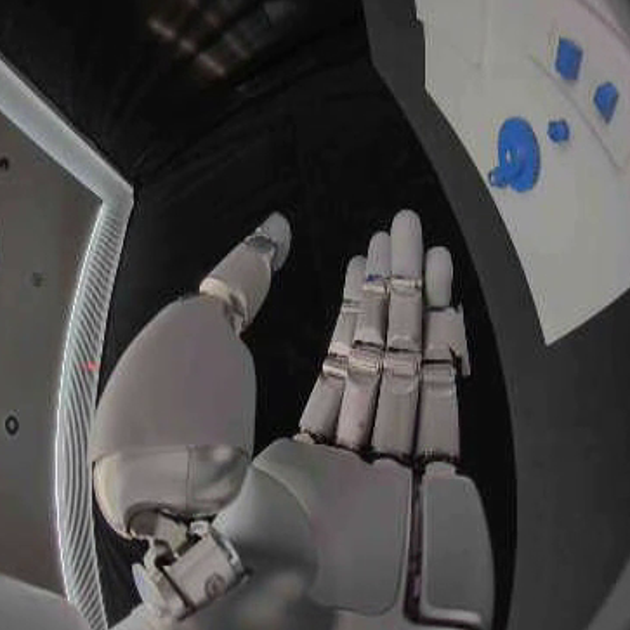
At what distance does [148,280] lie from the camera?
3.279 ft

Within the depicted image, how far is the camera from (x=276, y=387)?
2.237 ft

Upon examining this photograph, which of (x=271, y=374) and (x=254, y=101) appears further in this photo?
(x=254, y=101)

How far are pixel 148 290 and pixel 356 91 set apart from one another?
1249 millimetres

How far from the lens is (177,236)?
99.1cm

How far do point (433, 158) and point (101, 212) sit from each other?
1.754m

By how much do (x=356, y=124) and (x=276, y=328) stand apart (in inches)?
27.82

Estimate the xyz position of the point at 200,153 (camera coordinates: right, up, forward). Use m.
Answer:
(-0.632, 0.735, 1.099)

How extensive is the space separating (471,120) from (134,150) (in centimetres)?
177.5

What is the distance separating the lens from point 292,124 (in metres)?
0.916

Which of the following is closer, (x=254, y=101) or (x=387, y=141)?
(x=387, y=141)

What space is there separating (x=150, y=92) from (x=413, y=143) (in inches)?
53.30

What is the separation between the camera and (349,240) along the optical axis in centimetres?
71.8

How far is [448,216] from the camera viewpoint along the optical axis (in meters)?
0.641

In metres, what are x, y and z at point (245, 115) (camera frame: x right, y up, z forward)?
(-0.352, 0.859, 1.044)

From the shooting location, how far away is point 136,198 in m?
1.269

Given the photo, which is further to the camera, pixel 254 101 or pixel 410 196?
pixel 254 101

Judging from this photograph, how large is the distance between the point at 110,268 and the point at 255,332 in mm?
1175

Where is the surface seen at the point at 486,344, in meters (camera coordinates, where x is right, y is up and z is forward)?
(0.465, -0.066, 0.544)

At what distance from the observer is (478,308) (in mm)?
570

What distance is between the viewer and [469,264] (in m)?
0.593
